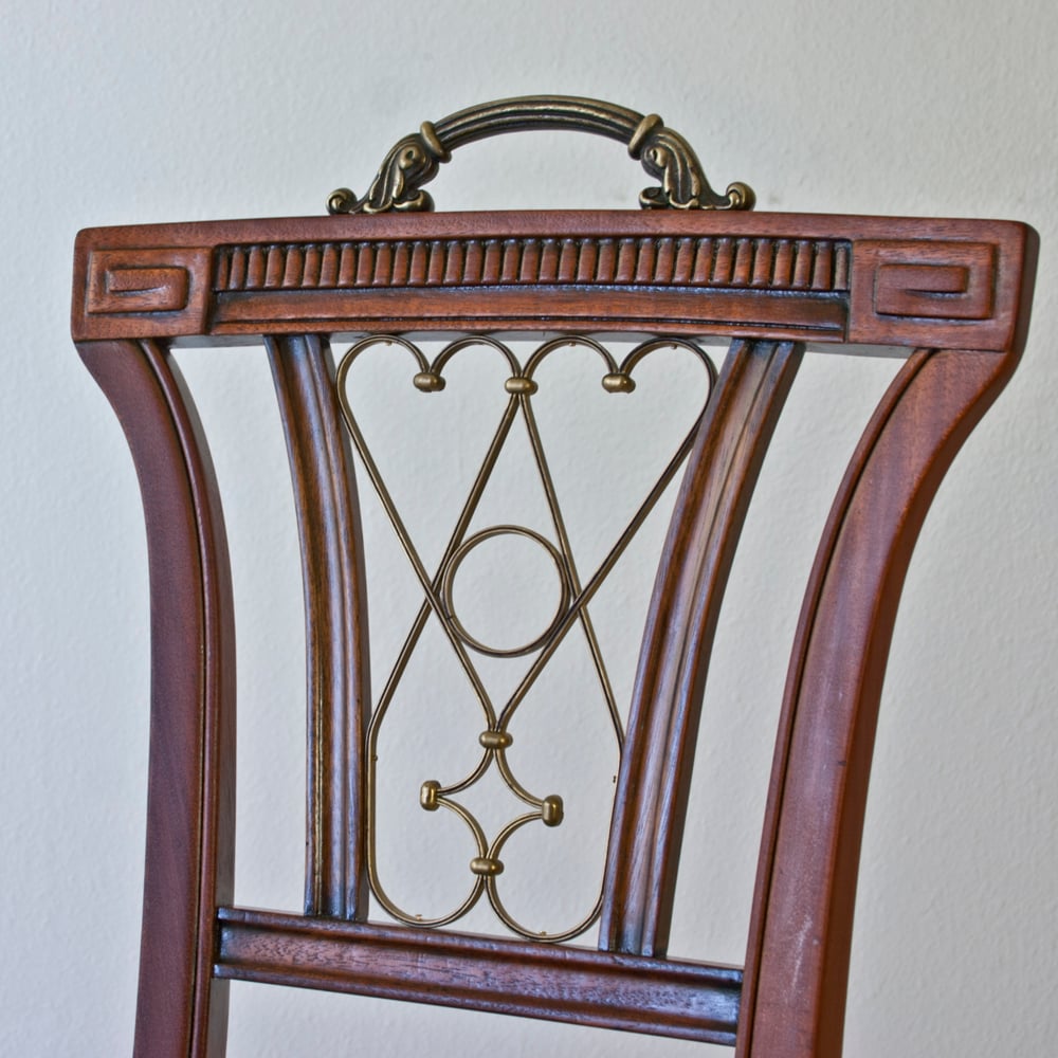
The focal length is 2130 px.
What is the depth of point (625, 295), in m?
0.981
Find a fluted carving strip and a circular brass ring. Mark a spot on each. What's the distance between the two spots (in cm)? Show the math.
Fluted carving strip: at (536, 262), depth ≈ 99.2 cm
Circular brass ring: at (458, 562), depth ≈ 102.3 cm
Gap in the image plane ≈ 14.5 cm
Depth gap = 102.3 − 99.2 = 3.1 cm
Distance = √(gap in the image plane² + depth gap²) = √(14.5² + 3.1²) = 14.8 cm
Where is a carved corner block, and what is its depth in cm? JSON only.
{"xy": [925, 294], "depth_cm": 93.1}
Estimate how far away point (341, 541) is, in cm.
104.0
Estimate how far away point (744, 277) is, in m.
0.960
